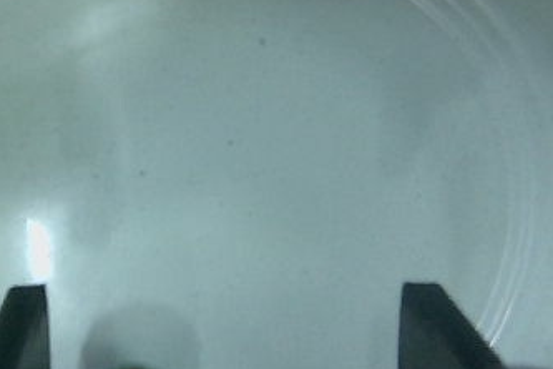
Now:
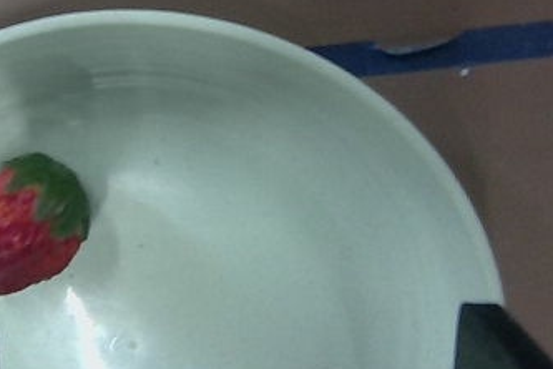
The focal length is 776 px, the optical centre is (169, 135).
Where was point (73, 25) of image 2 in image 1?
out of view
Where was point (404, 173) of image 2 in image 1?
out of view
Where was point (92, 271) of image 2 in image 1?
[165, 169]
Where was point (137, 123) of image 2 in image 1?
out of view
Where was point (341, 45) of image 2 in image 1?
out of view
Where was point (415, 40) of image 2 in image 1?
out of view
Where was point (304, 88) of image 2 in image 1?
out of view
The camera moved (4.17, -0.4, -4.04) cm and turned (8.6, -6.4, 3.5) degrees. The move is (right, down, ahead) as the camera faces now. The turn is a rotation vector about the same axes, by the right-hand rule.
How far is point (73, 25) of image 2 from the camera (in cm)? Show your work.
Match in image 1: out of view, so can't triangulate
Depth: about 17.8 cm
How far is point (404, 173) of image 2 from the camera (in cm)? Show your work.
Match in image 1: out of view, so can't triangulate
Depth: about 19.2 cm
